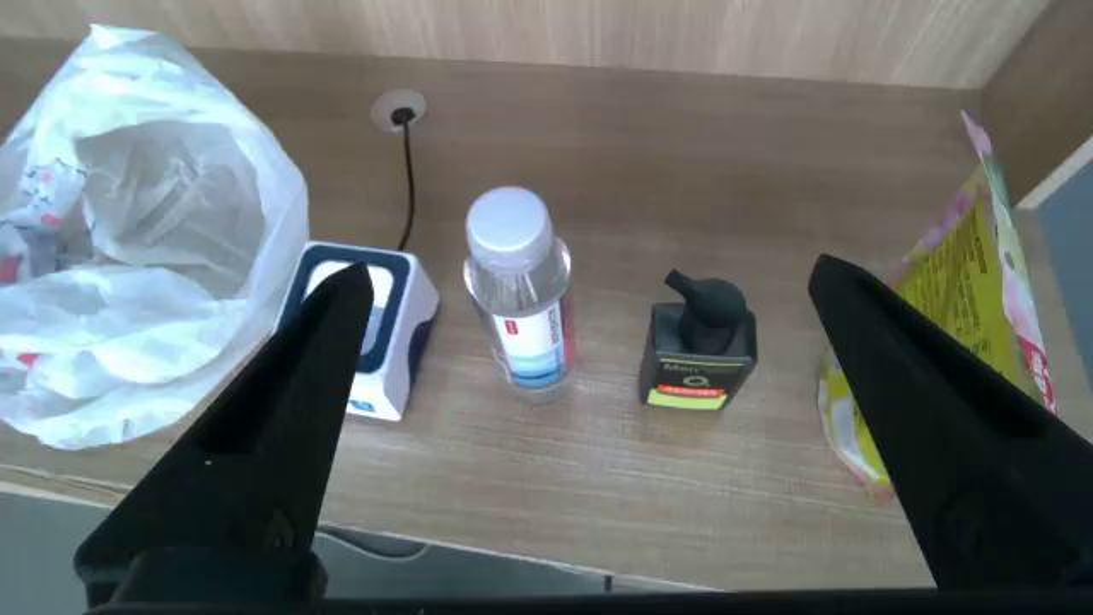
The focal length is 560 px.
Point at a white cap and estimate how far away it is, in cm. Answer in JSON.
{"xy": [509, 231], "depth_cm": 26.3}
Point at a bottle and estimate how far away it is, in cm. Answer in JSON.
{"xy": [518, 263], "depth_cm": 26.7}
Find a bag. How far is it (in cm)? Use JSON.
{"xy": [154, 190], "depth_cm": 49.9}
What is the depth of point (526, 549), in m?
0.392
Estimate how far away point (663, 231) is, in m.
0.514
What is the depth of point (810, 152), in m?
0.552
